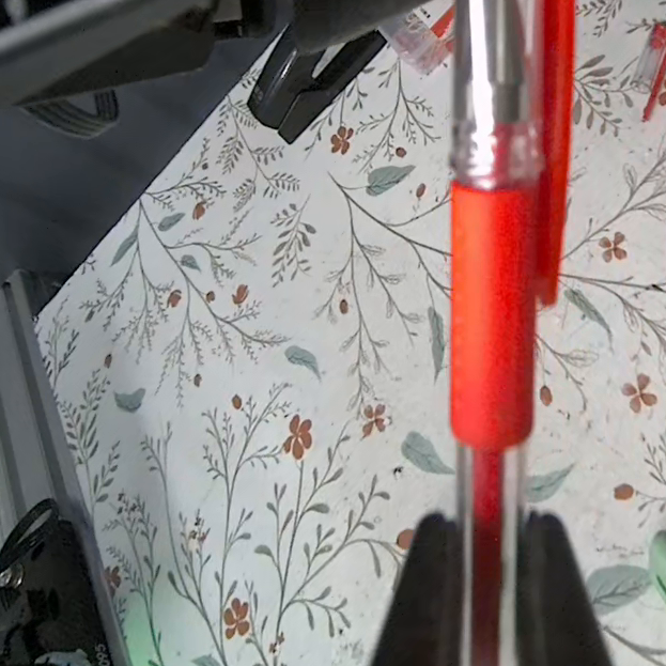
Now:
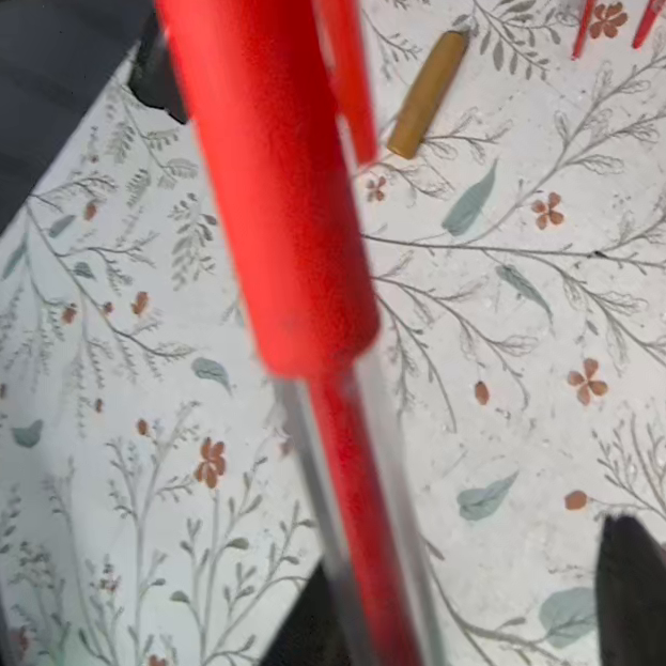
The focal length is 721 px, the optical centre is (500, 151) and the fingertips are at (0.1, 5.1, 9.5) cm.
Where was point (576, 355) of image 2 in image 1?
[631, 370]
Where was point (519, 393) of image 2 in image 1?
[578, 399]
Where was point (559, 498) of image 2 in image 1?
[609, 489]
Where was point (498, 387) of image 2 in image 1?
[560, 392]
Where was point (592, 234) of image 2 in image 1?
[651, 270]
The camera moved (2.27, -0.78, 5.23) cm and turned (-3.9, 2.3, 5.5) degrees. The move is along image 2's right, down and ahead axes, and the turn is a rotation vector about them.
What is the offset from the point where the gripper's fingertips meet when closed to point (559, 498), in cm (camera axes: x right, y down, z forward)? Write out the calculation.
Match in image 1: (609, 489)
Lens distortion: small
With the camera's turn undone = (609, 489) rotated by (3.9, -2.3, -5.5) degrees = (605, 419)
Parallax in y = 419 - 498 = -79 px
Pixels from centre = 419 - 151 = 268 px
Depth = (focal length * move down - pixels from centre * move ahead) / parallax = (721 * (-0.78) - 268 * 5.23) / (-79) = (-562.38 - 1401.64) / (-79) = -1964.02 / (-79) = 24.9 cm
Right of the camera ≈ 2.1 cm
Down from the camera ≈ 11.2 cm
Offset = (right, down, depth) - fingertips = (2.1, 11.2, 24.9) - (0.1, 5.1, 9.5) = (2.0, 6.1, 15.4) cm
Is that point where the fingertips would close? no
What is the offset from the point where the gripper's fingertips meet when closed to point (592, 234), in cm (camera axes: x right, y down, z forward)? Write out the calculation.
Match in image 1: (651, 270)
Lens distortion: small
With the camera's turn undone = (651, 270) rotated by (3.9, -2.3, -5.5) degrees = (628, 206)
Parallax in x = 628 - 592 = 36 px
Pixels from centre = 628 - 500 = 128 px
Depth = (focal length * move right - pixels from centre * move ahead) / parallax = (721 * 2.27 - 128 * 5.23) / 36 = (1636.67 - 669.44) / 36 = 967.23 / 36 = 26.9 cm
Right of the camera ≈ 3.5 cm
Down from the camera ≈ 2.9 cm
Offset = (right, down, depth) - fingertips = (3.5, 2.9, 26.9) - (0.1, 5.1, 9.5) = (3.4, -2.2, 17.4) cm
Is that point where the fingertips would close? no
